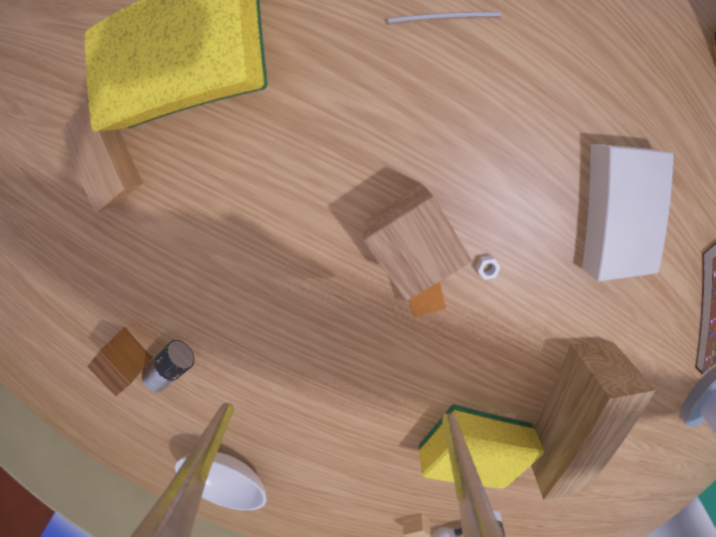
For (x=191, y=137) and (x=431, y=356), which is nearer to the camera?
(x=191, y=137)

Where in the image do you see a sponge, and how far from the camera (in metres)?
(487,446), 0.223 metres

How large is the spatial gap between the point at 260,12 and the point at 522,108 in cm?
16.2

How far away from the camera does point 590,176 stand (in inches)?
6.99

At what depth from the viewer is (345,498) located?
0.319 meters

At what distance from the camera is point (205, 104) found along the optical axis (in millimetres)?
175

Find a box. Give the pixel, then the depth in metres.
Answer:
(626, 211), 0.163 metres

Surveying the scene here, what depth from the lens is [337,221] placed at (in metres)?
0.200

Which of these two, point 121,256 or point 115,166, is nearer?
point 115,166

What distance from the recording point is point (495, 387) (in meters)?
0.245

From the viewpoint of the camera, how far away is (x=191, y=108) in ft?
0.576

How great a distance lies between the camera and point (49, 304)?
24.3 centimetres

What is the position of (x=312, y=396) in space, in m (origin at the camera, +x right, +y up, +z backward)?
(-0.036, -0.101, -0.255)

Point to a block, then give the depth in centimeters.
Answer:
(415,243), 16.1 centimeters

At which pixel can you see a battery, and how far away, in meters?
(167,366), 0.221 meters

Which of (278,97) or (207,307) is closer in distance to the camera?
(278,97)

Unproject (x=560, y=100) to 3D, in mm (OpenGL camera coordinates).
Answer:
(122, 101, -163)

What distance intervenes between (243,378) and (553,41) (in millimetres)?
324

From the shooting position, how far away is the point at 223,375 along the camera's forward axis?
25.3 cm

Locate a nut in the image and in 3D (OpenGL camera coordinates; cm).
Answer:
(490,272), at (8.4, -0.3, -20.4)

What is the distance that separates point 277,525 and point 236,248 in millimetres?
397

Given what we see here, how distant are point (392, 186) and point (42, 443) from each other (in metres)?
0.611
